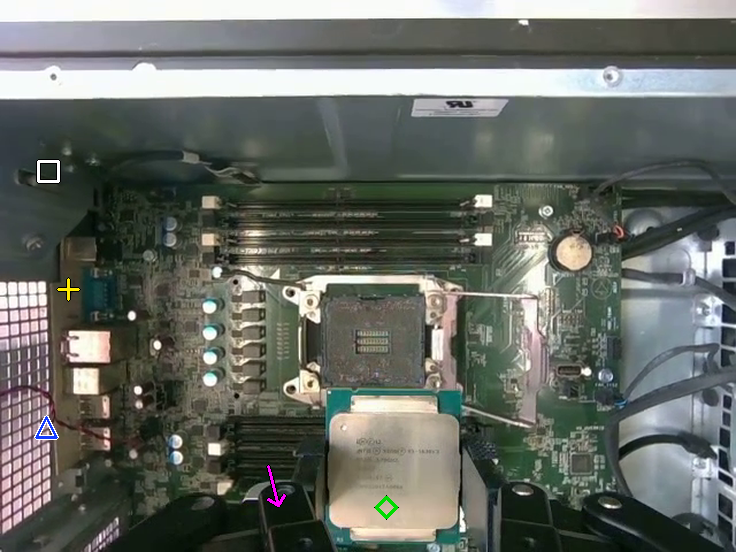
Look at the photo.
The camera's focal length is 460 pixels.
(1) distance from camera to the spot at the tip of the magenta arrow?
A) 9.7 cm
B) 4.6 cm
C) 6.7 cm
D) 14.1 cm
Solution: A
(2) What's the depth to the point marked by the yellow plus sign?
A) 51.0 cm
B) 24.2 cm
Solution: B
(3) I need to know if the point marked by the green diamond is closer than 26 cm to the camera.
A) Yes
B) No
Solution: A
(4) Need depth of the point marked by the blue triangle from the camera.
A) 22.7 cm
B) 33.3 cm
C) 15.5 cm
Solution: A
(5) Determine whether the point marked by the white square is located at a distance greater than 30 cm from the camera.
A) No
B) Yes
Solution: A
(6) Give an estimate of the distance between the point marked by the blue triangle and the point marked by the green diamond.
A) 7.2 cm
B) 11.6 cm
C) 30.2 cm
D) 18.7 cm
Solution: D
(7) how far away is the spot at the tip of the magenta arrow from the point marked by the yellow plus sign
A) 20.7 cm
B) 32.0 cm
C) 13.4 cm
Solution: A
